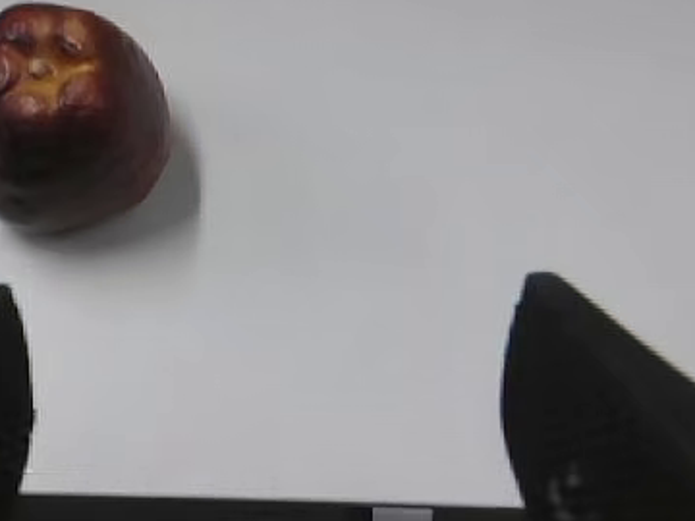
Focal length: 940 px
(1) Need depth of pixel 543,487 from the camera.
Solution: 11.3 cm
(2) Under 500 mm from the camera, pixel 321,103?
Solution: Yes
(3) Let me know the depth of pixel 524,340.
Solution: 11.6 cm
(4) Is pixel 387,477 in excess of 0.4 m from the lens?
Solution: No
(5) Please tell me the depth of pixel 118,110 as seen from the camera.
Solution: 26.1 cm
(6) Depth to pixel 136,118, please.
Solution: 27.0 cm
